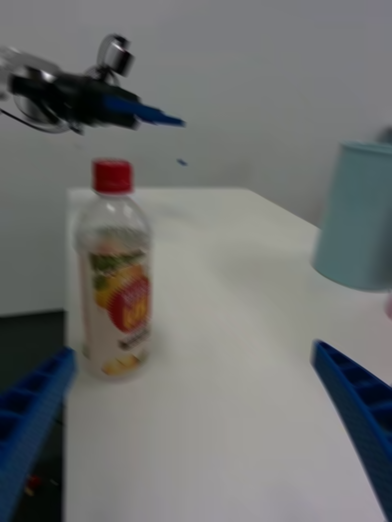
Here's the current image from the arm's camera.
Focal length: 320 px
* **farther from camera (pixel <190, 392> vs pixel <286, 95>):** Pixel <286, 95>.
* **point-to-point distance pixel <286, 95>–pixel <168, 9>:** 0.7 m.
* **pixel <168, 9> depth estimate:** 1.2 m.
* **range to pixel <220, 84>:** 1.4 m.
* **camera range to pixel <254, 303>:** 0.5 m.
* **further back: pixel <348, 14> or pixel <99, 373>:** Pixel <348, 14>.
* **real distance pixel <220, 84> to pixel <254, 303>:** 1.3 m.
